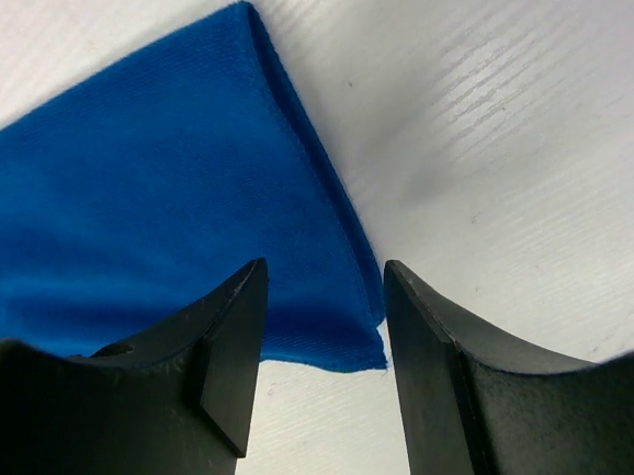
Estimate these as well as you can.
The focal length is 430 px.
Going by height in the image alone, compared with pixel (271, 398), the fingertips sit higher.
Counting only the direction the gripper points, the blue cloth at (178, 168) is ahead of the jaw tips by 4.1 cm.
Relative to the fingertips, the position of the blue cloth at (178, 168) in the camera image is higher.
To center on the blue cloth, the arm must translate left.
